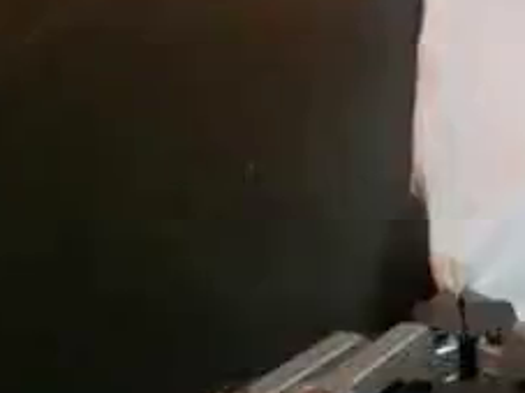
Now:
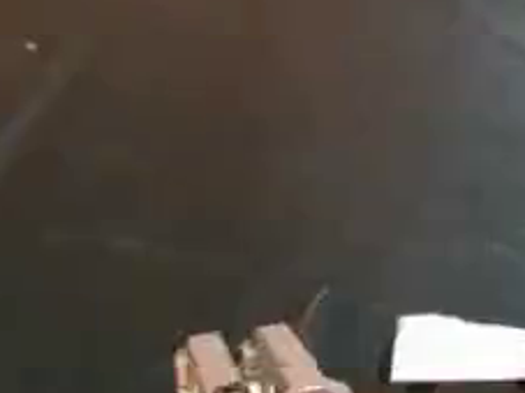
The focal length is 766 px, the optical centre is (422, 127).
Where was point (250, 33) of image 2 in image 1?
out of view
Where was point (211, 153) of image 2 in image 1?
out of view
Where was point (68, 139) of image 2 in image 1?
out of view
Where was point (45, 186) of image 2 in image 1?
out of view
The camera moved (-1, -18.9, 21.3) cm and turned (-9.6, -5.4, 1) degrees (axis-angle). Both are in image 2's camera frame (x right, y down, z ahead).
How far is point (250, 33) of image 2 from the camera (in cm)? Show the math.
Match in image 1: out of view, so can't triangulate
Depth by eye ≈ 33.8 cm
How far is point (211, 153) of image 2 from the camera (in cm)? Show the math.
Match in image 1: out of view, so can't triangulate
Depth by eye ≈ 28.1 cm
